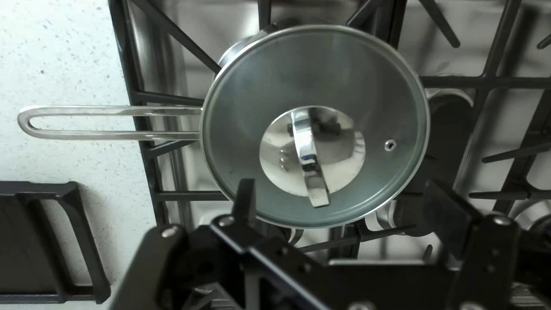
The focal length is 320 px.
Is the silver pot lid wider than 8 cm in width?
[a] Yes
[b] No
a
In camera terms, the target is the arched handle seen at (301, 119): what left/right, up/down and forward/back move should the silver pot lid seen at (316, 83) make to get there?
[a] left by 1.0 cm / up by 2.4 cm / forward by 0.2 cm
[b] left by 1.0 cm / down by 2.4 cm / forward by 0.2 cm
b
